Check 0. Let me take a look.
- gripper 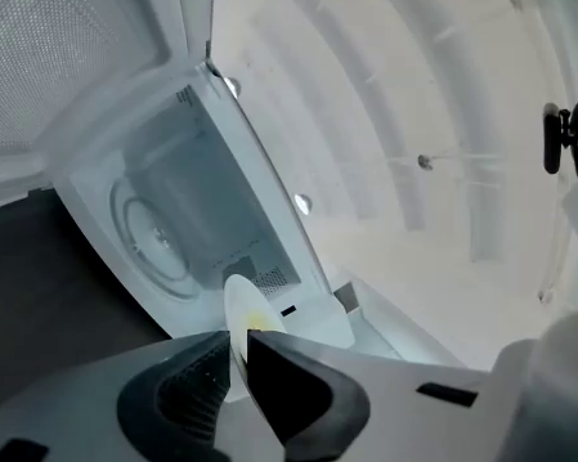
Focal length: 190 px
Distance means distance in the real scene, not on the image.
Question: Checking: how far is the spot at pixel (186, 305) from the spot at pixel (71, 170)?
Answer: 24.5 centimetres

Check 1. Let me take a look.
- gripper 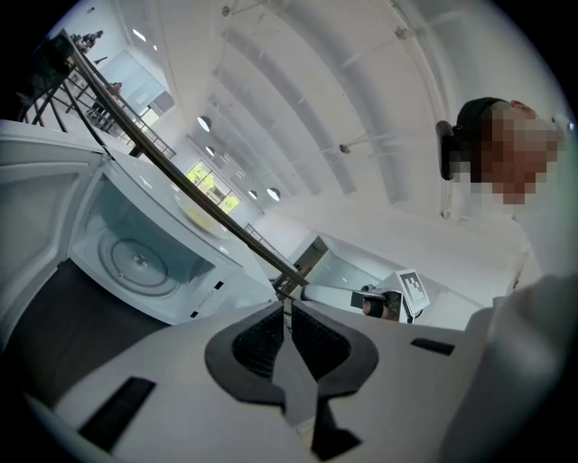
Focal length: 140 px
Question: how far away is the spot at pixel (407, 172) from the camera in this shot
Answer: 195.3 centimetres

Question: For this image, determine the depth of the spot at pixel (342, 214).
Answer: 367.4 centimetres

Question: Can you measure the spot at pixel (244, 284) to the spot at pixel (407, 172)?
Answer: 315.9 centimetres

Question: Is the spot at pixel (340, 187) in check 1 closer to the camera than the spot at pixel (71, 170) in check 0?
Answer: no

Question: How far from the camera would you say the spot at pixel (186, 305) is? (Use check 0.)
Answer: 25.6 centimetres

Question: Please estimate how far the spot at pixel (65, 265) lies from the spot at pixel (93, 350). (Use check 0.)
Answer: 10.1 centimetres

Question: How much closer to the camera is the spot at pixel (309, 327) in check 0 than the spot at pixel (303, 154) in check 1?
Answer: 341.7 centimetres

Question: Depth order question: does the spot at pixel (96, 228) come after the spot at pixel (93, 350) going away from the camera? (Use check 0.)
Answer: yes

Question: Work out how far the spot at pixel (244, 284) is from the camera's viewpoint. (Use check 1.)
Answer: 27.4 centimetres

